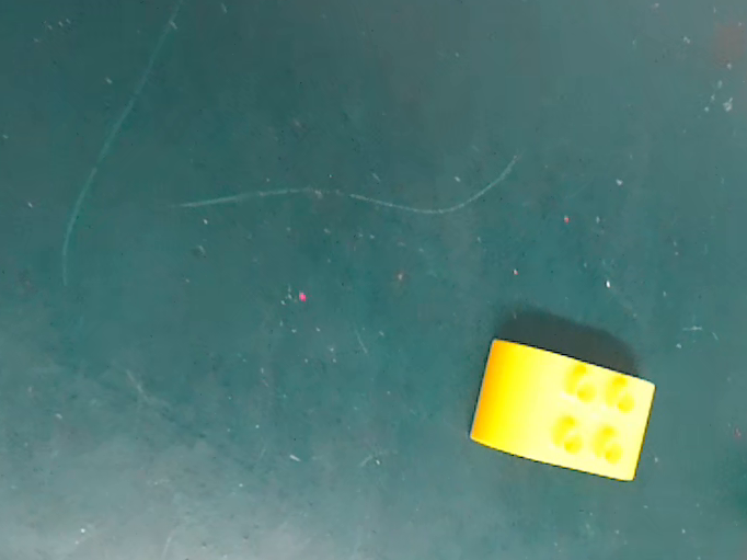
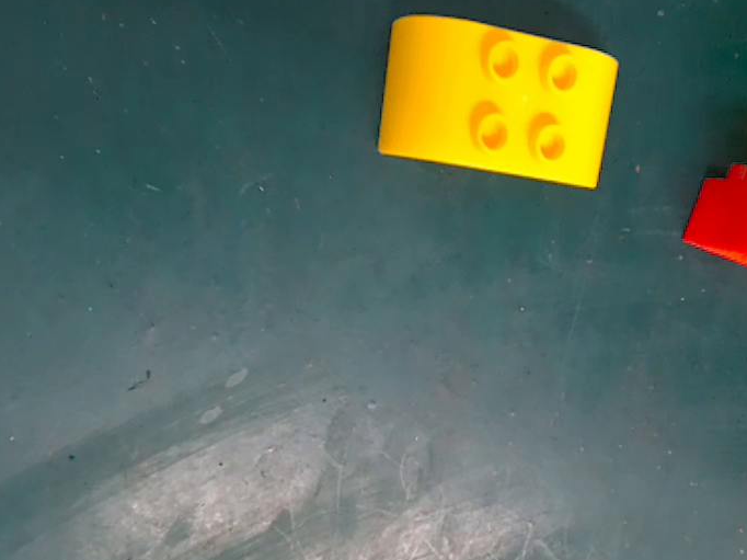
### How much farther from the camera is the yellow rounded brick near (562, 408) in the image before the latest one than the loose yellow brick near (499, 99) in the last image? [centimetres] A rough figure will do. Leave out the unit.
5

